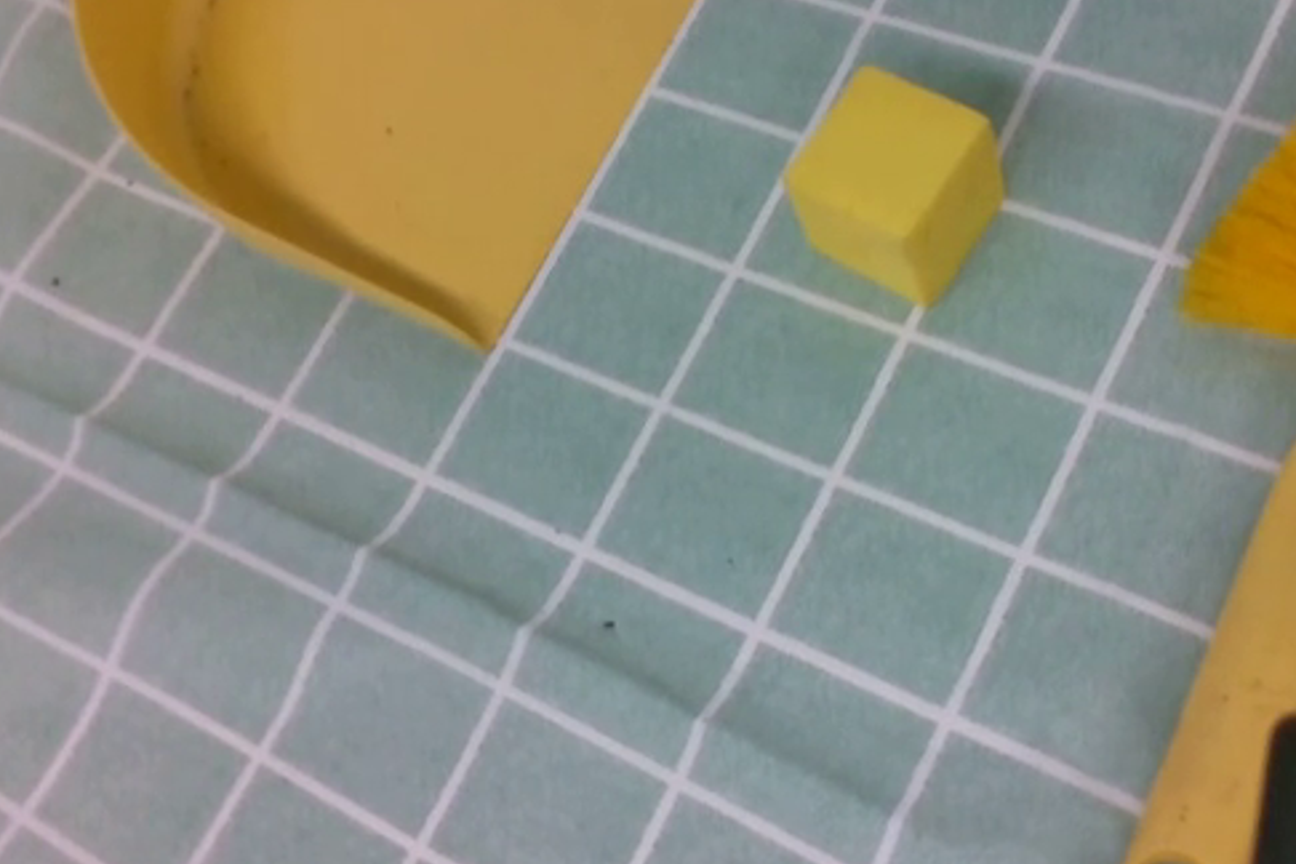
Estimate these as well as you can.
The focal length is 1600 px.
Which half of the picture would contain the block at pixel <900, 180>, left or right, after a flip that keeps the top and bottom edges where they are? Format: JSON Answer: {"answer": "left"}
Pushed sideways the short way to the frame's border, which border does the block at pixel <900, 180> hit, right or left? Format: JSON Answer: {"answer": "right"}
